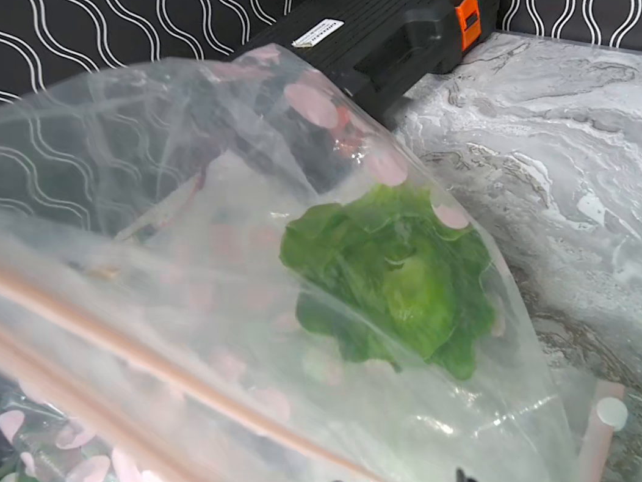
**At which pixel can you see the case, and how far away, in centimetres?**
(x=376, y=33), 51.5 cm

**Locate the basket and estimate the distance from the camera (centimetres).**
I can't spot any basket.

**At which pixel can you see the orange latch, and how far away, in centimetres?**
(x=468, y=21), 51.2 cm

